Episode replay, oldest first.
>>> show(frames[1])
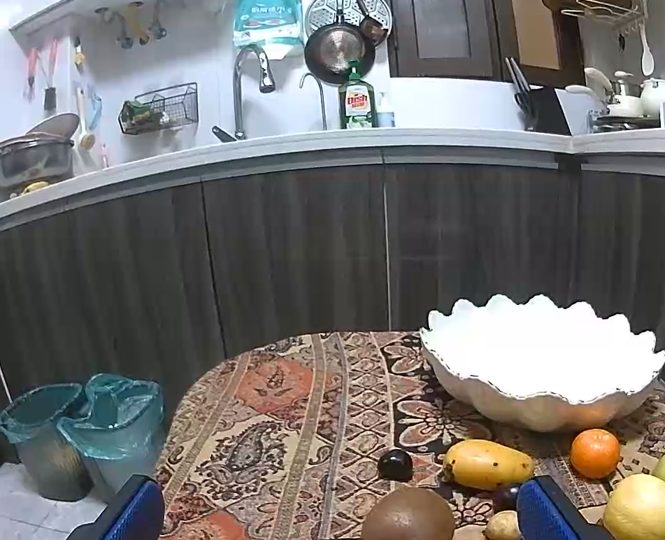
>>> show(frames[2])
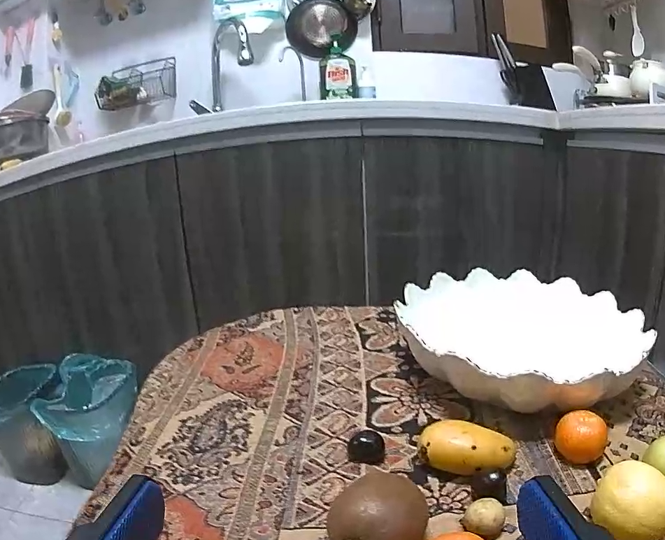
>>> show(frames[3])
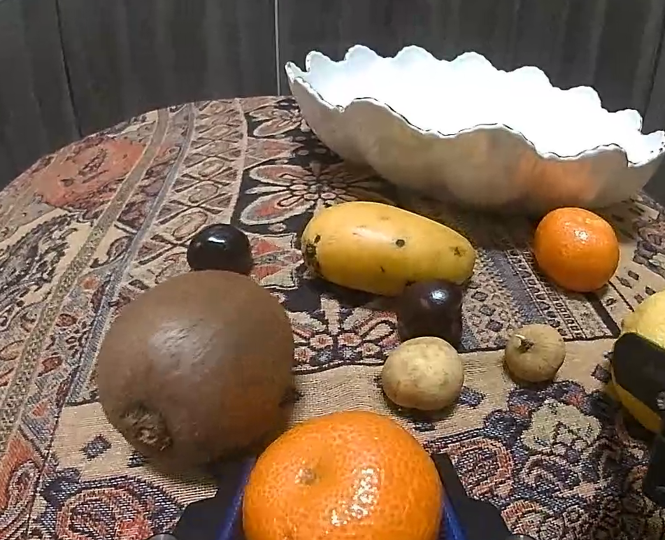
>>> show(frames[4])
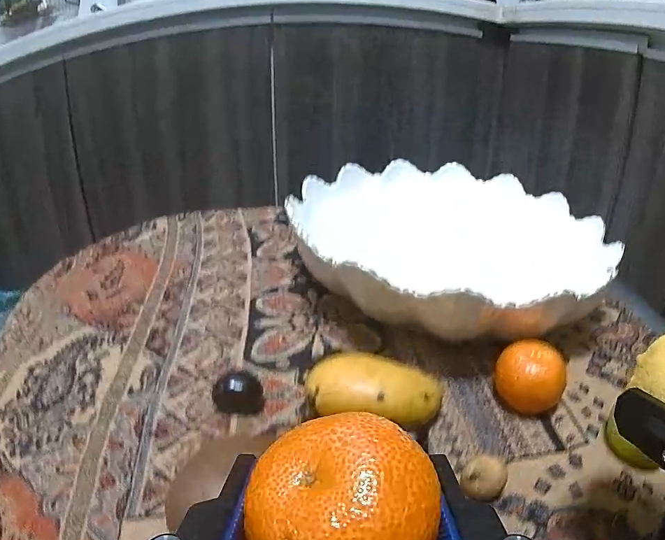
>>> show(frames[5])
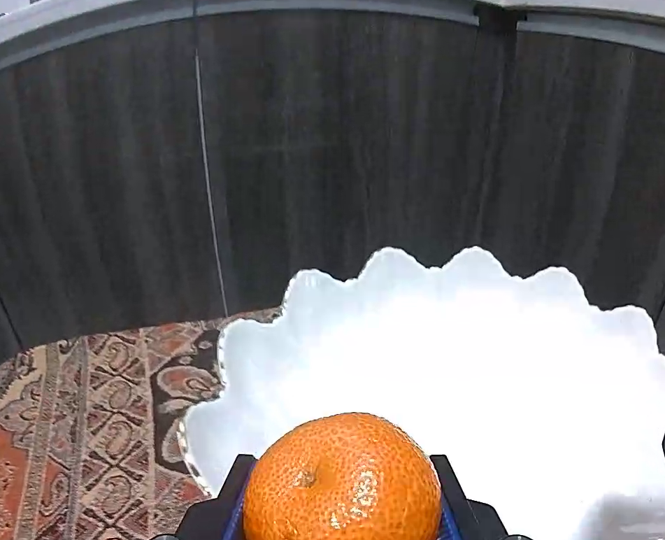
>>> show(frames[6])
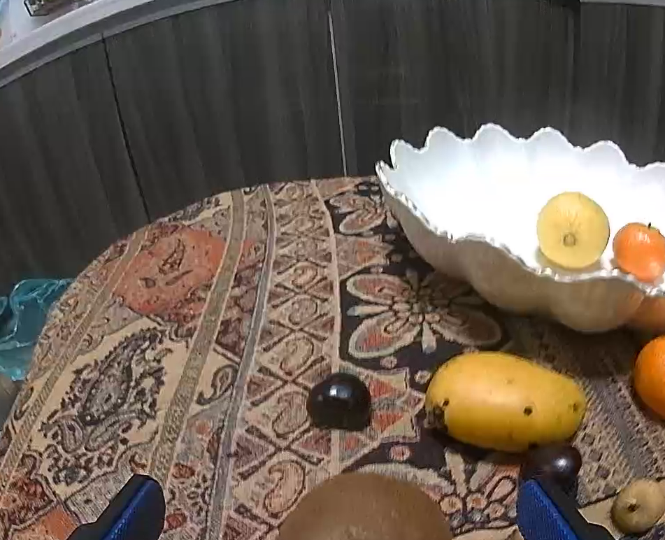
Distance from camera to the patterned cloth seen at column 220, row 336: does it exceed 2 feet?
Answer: no
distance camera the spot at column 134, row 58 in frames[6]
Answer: approx. 2.1 feet
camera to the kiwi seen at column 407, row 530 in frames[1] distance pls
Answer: approx. 0.7 feet
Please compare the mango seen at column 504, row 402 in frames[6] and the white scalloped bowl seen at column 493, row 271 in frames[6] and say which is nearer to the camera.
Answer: the mango
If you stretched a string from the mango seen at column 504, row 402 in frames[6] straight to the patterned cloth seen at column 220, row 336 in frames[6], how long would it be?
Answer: approx. 0.6 feet
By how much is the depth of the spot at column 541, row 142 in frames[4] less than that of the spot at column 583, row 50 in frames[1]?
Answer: 2.2 feet
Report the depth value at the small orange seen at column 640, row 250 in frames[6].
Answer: approx. 0.8 feet
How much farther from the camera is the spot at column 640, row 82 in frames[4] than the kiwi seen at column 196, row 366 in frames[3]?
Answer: 1.0 feet
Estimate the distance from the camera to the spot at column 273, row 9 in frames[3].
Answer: approx. 2.1 feet
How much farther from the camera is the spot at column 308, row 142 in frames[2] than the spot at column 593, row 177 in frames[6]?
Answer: 1.7 feet
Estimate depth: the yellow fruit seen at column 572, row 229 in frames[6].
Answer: approx. 0.8 feet
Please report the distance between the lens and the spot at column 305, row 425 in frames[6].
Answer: approx. 0.6 feet
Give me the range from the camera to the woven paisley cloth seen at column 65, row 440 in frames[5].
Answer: approx. 0.7 feet
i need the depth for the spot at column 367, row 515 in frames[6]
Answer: approx. 0.3 feet
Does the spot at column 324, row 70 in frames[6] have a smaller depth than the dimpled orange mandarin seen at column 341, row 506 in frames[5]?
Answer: no
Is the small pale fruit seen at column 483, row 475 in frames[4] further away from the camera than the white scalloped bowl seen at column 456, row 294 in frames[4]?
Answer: no
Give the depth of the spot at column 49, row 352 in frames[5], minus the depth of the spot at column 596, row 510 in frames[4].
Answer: 0.4 feet
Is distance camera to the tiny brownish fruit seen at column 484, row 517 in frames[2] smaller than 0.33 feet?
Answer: no
